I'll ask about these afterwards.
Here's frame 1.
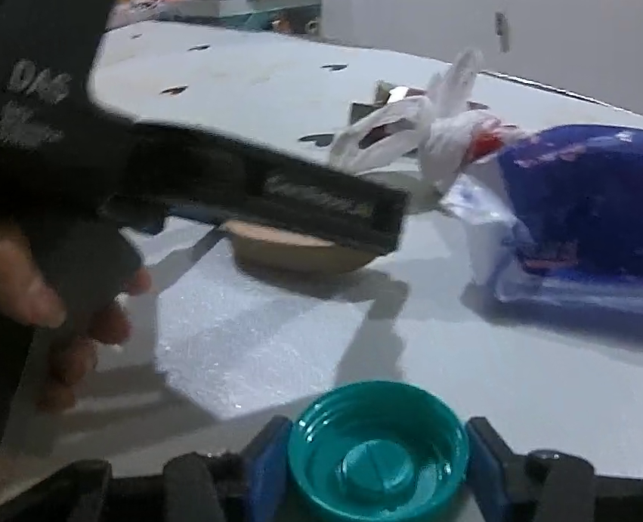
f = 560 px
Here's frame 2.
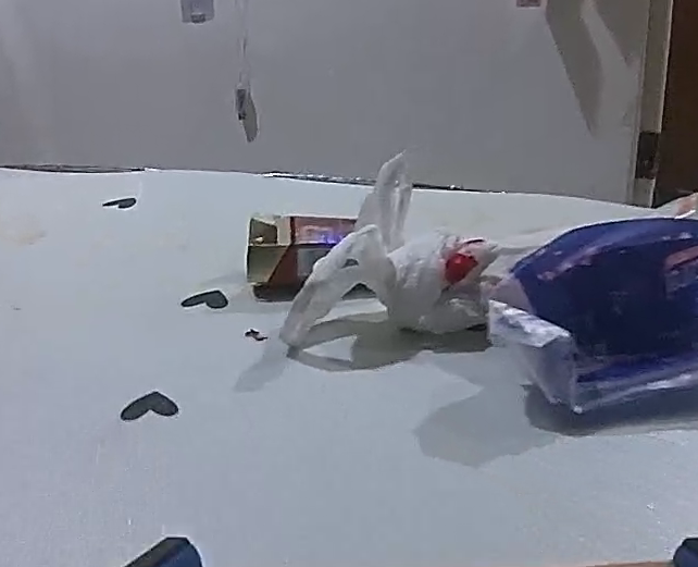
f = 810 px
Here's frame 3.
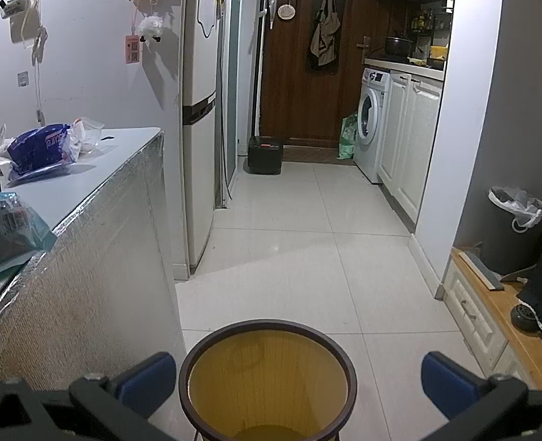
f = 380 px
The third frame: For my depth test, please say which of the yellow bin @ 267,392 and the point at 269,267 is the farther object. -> The point at 269,267
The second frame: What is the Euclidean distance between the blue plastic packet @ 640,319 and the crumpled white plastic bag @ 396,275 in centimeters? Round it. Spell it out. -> Twelve centimetres
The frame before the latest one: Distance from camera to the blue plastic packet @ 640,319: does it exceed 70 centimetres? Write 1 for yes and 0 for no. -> 0
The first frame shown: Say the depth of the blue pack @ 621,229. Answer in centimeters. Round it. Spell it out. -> Twenty-two centimetres
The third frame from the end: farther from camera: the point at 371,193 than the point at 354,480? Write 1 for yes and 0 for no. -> 1
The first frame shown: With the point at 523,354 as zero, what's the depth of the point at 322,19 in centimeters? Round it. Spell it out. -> One hundred twenty-three centimetres
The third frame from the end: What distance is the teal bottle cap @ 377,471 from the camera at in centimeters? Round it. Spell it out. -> Thirteen centimetres
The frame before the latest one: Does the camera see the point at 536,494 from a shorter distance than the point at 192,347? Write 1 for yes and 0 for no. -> 1
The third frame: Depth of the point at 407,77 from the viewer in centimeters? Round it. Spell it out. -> Two hundred two centimetres
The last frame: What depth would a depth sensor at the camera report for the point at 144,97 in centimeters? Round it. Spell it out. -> One hundred twenty-six centimetres
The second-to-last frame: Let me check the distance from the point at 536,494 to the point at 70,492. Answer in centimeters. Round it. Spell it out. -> Eighteen centimetres
